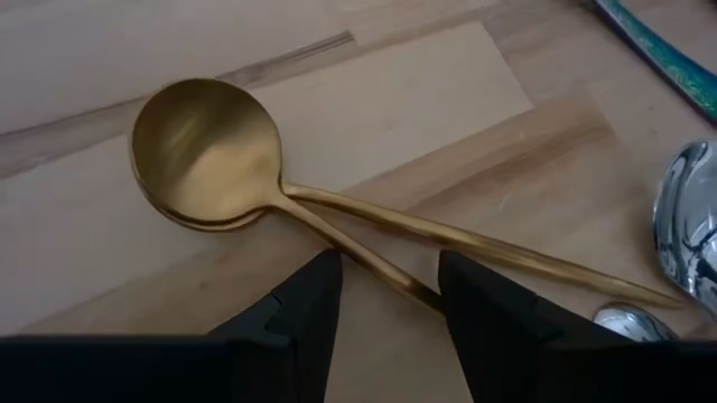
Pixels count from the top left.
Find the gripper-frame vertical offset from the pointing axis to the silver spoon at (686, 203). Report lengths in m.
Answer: Up: 0.014m
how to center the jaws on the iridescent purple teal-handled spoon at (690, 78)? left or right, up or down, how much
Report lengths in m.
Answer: Right: 0.125m / up: 0.054m
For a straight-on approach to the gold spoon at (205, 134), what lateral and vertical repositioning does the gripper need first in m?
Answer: Left: 0.054m / up: 0.039m
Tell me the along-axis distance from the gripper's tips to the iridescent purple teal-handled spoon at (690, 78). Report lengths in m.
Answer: 0.060m
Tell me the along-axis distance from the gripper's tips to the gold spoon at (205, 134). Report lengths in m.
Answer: 0.005m
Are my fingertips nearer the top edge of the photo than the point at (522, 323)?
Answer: Yes
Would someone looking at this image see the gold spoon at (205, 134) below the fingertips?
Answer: No
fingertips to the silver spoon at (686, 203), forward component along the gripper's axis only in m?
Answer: 0.019m
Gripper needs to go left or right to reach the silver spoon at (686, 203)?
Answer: Right
